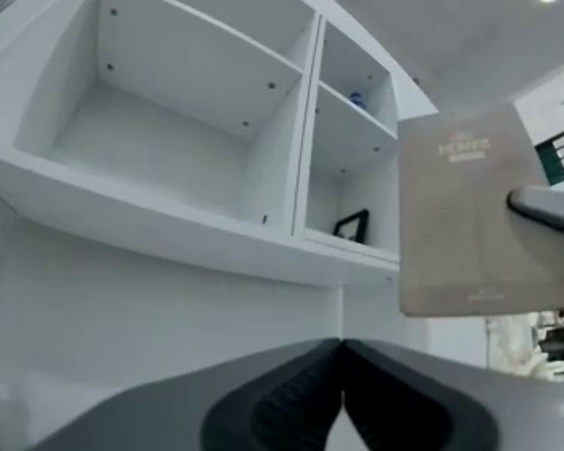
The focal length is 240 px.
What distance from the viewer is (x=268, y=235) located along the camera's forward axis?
0.293 metres

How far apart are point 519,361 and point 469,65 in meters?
5.096

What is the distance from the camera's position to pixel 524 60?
2455 millimetres

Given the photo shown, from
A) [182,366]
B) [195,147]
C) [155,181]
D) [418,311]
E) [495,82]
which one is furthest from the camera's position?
[495,82]

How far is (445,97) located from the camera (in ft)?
12.094

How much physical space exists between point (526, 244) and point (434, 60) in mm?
5226

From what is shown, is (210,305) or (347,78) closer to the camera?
(210,305)

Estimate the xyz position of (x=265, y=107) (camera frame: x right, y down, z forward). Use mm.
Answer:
(-44, -259, 507)

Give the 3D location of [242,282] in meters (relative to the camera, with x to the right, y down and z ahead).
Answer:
(-0.085, 0.121, 0.519)

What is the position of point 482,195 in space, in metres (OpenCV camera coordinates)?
(0.218, -0.033, 0.208)

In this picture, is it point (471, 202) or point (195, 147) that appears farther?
point (195, 147)

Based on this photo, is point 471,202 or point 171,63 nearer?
point 471,202

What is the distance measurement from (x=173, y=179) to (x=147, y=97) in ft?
0.693

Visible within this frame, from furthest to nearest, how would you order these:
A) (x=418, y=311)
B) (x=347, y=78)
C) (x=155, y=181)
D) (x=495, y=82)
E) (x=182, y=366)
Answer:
(x=495, y=82), (x=347, y=78), (x=155, y=181), (x=182, y=366), (x=418, y=311)

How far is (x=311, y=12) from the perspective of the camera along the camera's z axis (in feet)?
1.761

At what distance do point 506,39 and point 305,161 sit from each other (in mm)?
5419

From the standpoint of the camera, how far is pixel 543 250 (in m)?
0.147

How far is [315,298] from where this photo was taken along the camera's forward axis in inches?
23.37

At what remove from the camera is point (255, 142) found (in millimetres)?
583

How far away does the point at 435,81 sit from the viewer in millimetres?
3784

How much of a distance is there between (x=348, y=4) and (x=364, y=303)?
4.746m

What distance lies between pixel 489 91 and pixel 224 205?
5055mm

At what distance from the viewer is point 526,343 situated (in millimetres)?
1013
